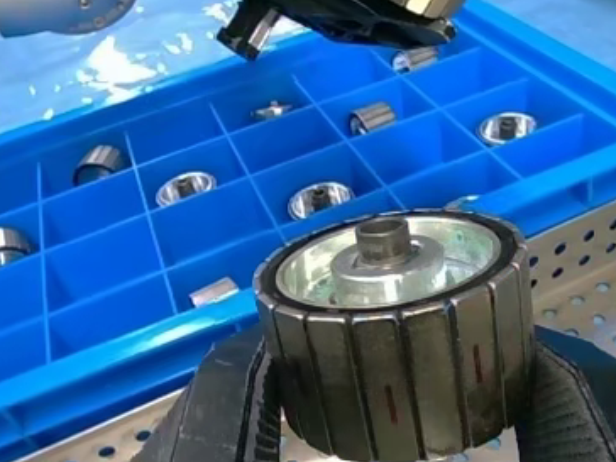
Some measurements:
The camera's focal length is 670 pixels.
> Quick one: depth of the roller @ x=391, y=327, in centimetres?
7.6
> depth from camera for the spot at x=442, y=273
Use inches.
3.3
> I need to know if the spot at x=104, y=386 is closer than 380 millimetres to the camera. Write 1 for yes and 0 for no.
1
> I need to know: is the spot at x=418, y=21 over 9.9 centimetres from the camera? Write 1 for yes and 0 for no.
1
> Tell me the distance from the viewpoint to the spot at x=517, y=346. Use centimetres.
8.2
